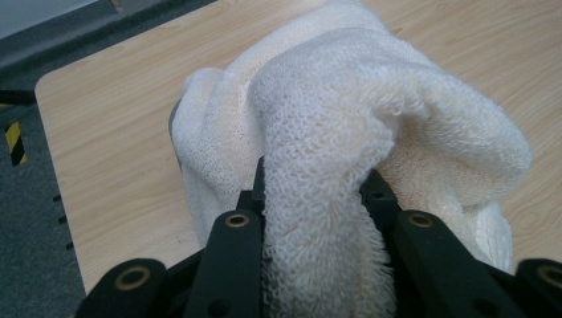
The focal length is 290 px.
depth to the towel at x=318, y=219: 7 cm
